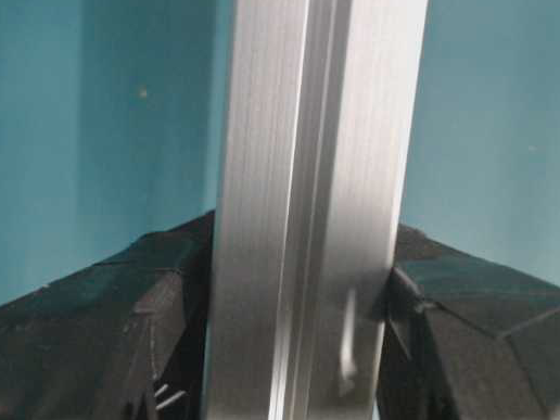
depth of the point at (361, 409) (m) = 0.118
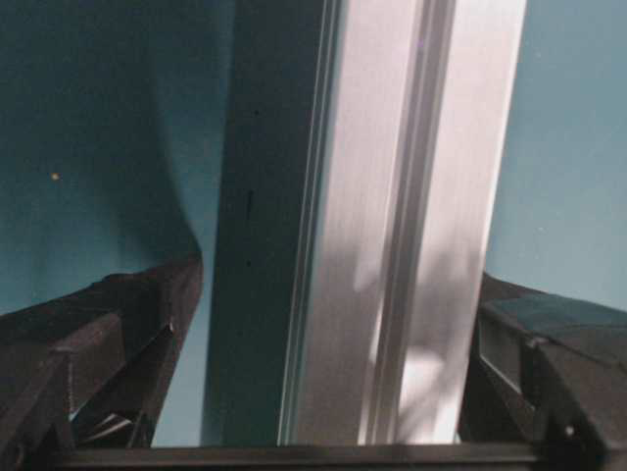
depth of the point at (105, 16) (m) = 0.154
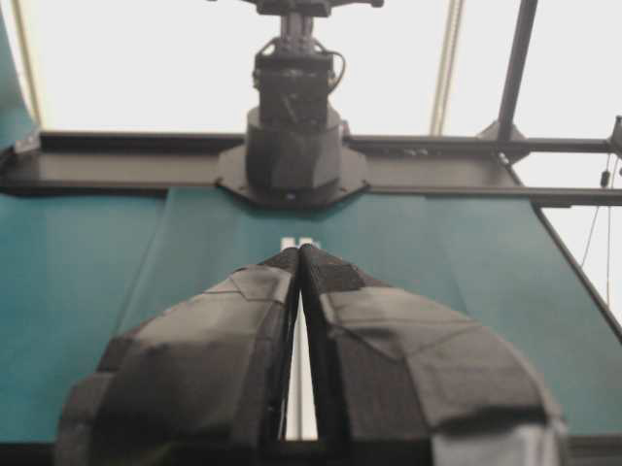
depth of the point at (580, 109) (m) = 1.578
